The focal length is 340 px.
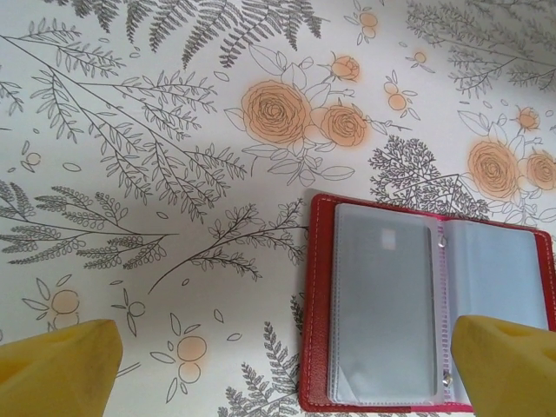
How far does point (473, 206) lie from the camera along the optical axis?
0.685ft

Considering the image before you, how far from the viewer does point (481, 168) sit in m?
0.217

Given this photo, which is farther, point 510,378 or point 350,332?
point 350,332

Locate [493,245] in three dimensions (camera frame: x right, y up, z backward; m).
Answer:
(0.122, -0.021, -0.194)

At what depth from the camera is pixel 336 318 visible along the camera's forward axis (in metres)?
0.166

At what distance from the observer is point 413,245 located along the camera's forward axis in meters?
0.183

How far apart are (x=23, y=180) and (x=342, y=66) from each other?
18.2 centimetres

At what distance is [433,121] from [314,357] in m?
0.162

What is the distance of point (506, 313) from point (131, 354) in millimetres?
197

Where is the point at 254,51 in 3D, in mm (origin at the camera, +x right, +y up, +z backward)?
(-15, 92, -197)

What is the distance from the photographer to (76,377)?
7.6 centimetres

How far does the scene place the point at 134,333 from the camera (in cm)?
14.9

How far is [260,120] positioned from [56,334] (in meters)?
0.139

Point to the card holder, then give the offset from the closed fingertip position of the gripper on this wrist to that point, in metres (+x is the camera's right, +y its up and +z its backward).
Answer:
(382, 304), offset (0.050, -0.014, -0.077)

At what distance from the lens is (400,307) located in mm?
173

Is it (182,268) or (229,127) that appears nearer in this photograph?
(182,268)

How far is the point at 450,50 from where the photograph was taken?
0.772ft

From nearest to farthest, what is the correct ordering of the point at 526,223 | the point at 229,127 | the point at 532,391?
the point at 532,391, the point at 229,127, the point at 526,223
